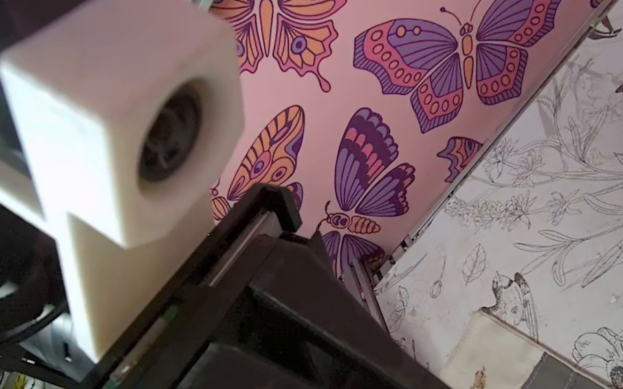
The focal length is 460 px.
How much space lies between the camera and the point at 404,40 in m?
0.629

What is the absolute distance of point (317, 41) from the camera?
0.616 meters

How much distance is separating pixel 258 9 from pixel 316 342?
53.1 centimetres

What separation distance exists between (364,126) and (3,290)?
0.558 m

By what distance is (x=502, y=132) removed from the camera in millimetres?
617

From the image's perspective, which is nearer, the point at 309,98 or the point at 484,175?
the point at 484,175

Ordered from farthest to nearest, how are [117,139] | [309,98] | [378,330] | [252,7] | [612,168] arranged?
1. [309,98]
2. [252,7]
3. [612,168]
4. [378,330]
5. [117,139]

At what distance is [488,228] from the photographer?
0.545m

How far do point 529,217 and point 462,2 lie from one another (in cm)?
27.8

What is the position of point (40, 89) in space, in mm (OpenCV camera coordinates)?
(-37, -13, 67)

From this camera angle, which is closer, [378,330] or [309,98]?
[378,330]

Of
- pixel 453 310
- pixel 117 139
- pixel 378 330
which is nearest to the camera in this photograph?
pixel 117 139

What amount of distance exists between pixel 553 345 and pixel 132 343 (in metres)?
0.397

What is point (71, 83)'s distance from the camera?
0.221ft

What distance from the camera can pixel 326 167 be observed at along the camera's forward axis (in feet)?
2.251

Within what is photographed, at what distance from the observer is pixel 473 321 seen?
0.485 m

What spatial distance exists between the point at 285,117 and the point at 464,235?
0.277m

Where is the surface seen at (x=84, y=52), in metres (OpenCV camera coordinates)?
(-0.032, -0.018, 0.071)

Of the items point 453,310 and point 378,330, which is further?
point 453,310

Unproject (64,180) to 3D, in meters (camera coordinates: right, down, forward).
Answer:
(-0.039, -0.002, 0.077)

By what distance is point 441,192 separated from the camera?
2.393 feet

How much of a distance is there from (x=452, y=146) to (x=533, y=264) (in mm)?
270

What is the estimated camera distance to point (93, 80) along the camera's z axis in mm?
68
